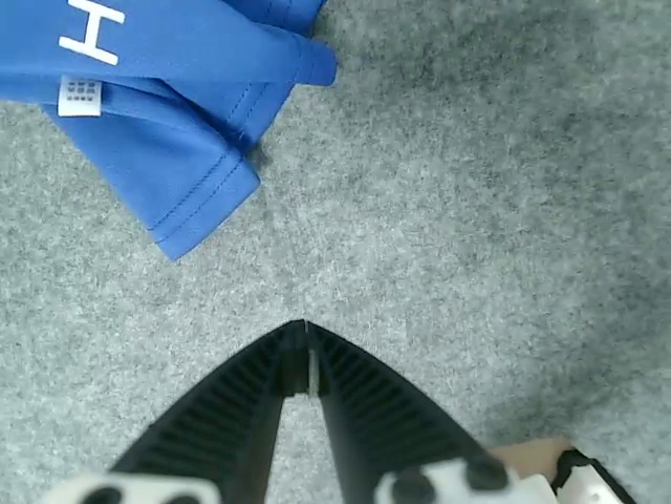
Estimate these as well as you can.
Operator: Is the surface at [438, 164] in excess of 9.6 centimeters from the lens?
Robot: Yes.
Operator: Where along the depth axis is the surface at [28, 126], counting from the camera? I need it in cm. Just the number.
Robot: 20.8
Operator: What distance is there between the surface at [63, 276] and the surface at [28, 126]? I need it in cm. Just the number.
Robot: 7.0
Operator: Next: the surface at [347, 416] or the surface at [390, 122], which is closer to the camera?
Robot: surface at [347, 416]
